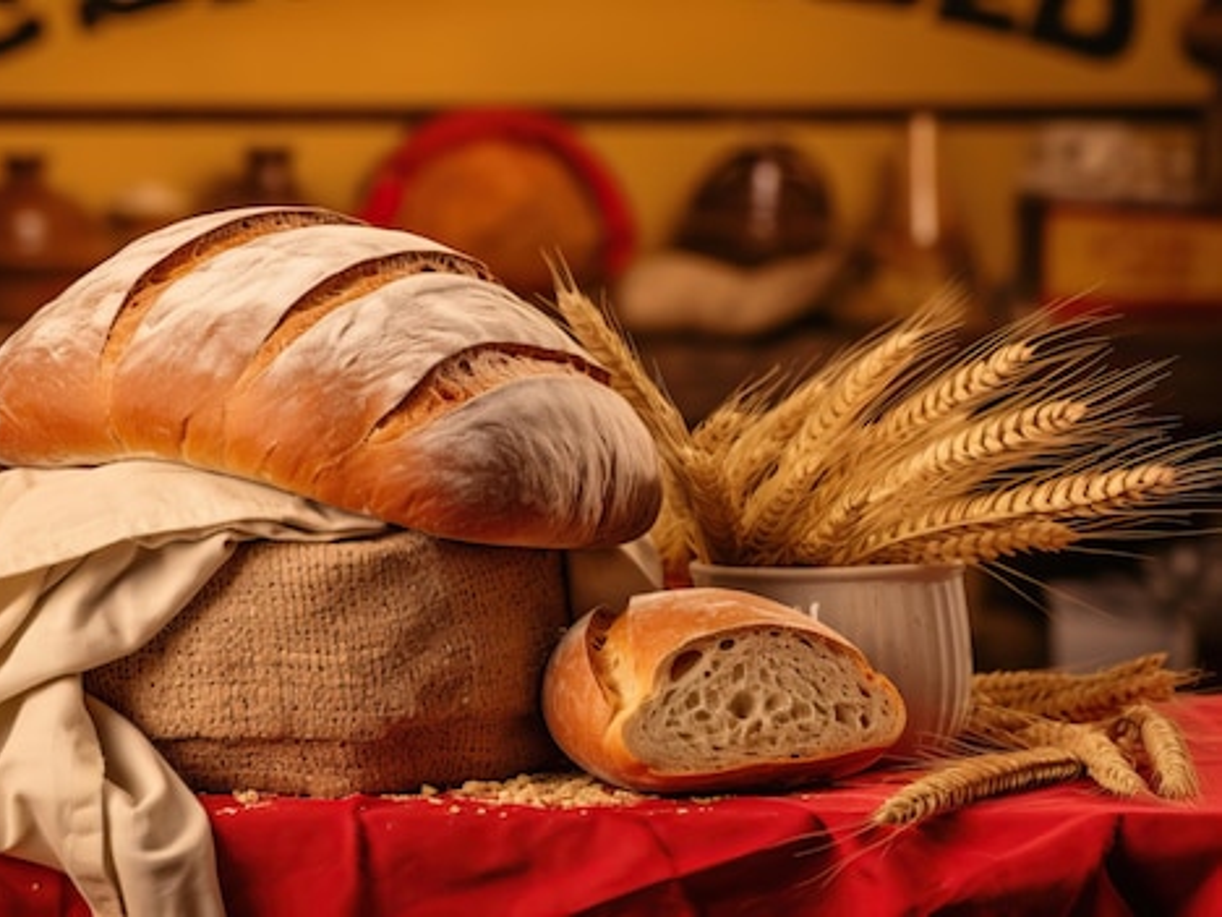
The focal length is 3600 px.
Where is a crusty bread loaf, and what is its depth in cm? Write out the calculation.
Location: (325, 380)
Endpoints: (22, 327), (654, 448)
Size in the image = sqrt((654 - 22)^2 + (448 - 327)^2) = 643 px
Physical size: about 29.5 cm
Depth = focal length * physical size / size in the image = 3600 * 29.5 / 643 = 165.2 cm
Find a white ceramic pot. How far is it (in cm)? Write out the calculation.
Location: (886, 630)
Endpoints: (693, 565), (970, 683)
Size in the image = sqrt((970 - 693)^2 + (683 - 565)^2) = 301 px
Physical size: about 14.4 cm
Depth = focal length * physical size / size in the image = 3600 * 14.4 / 301 = 172.2 cm
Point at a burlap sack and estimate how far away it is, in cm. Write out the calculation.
Location: (353, 670)
Endpoints: (97, 696), (557, 638)
Size in the image = sqrt((557 - 97)^2 + (696 - 638)^2) = 464 px
Physical size: about 21.0 cm
Depth = focal length * physical size / size in the image = 3600 * 21.0 / 464 = 162.9 cm
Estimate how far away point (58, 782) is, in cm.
158.2
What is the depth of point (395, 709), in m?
1.626
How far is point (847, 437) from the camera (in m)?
1.748
